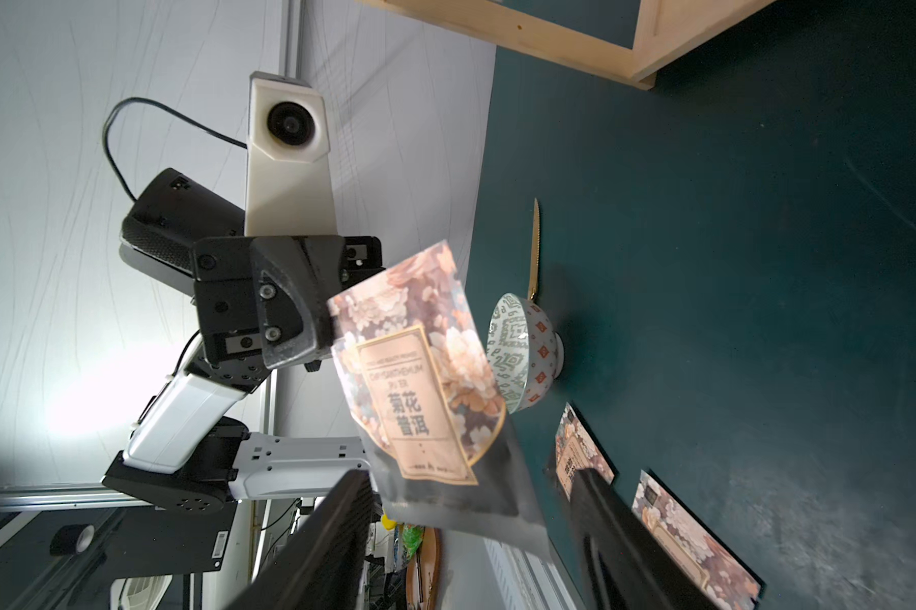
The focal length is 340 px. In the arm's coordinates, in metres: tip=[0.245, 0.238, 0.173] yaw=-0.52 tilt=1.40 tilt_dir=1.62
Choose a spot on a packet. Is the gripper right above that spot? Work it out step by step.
Packet: pixel (426, 403)
Spot straight below the gripper: (846, 498)
Offset right in the picture: about 0.003 m
Offset up in the picture: about 0.021 m
Picture right, in the arm's axes = (cos(yaw), sin(yaw)) = (cos(-0.52), sin(-0.52)) = (0.868, -0.497)
Picture up, in the arm's axes = (-sin(yaw), cos(yaw)) = (0.497, 0.868)
Move = offset right * picture right + offset up * picture up = 0.003 * (0.868, -0.497) + 0.021 * (0.497, 0.868) = (0.013, 0.017) m
Target = tip + move = (0.245, 0.238) + (0.013, 0.017) = (0.258, 0.255) m
Length of the move = sqrt(0.013^2 + 0.017^2) = 0.021 m
Lined up (within 0.02 m)? 0.021 >= 0.02, so no
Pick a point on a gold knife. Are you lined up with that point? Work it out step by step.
Gold knife: pixel (535, 248)
Spot straight below the gripper: (846, 498)
Offset right in the picture: about -0.191 m
Offset up in the picture: about 0.253 m
Picture right, in the arm's axes = (cos(yaw), sin(yaw)) = (cos(-0.52), sin(-0.52)) = (0.868, -0.497)
Picture up, in the arm's axes = (-sin(yaw), cos(yaw)) = (0.497, 0.868)
Move = offset right * picture right + offset up * picture up = -0.191 * (0.868, -0.497) + 0.253 * (0.497, 0.868) = (-0.040, 0.315) m
Target = tip + move = (0.245, 0.238) + (-0.040, 0.315) = (0.205, 0.553) m
Length of the move = sqrt((-0.040)^2 + 0.315^2) = 0.318 m
Lined up (within 0.02 m)? 0.318 >= 0.02, so no
